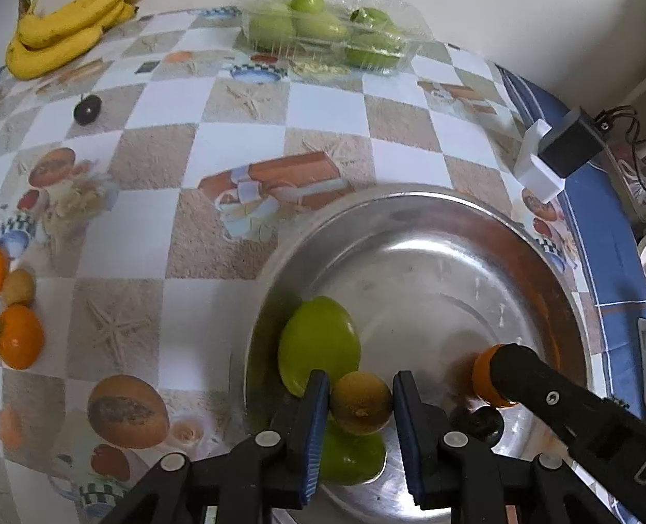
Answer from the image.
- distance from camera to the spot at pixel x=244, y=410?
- 11.9 cm
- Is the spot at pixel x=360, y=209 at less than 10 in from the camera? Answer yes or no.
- yes
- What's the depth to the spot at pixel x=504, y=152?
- 27.6 cm
